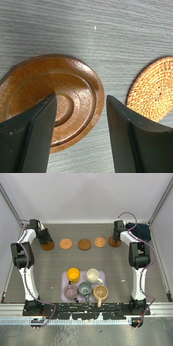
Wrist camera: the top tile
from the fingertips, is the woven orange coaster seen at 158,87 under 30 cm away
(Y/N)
Y
